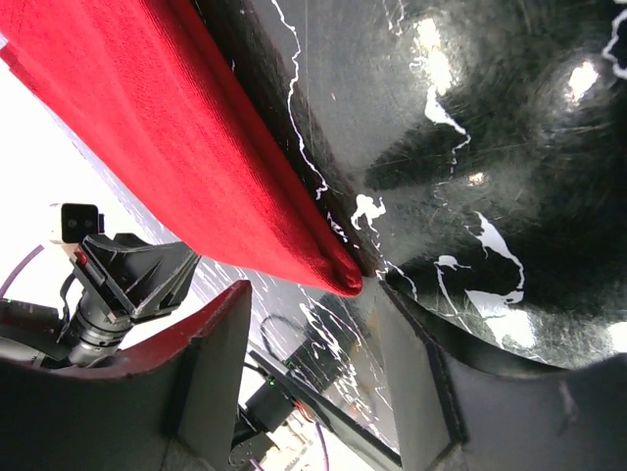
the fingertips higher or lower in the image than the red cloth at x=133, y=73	lower
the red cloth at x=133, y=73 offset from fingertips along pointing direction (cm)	6.7
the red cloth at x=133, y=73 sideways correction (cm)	left: 7.1
